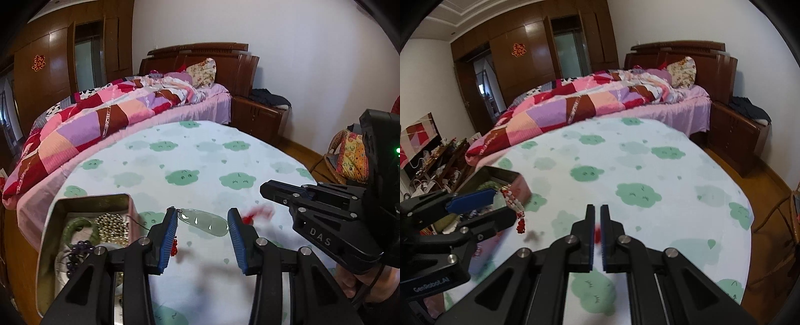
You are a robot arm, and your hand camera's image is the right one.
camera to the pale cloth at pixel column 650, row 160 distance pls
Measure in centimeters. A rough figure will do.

The camera is 28 cm from the pale cloth at pixel column 650, row 160.

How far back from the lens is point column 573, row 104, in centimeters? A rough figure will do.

88 cm or so.

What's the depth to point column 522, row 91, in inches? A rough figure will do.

Depth: 104 in.

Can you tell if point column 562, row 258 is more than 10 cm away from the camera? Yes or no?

no

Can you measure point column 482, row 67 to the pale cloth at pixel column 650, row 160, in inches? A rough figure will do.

187 in

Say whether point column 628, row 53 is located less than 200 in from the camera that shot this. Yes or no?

yes

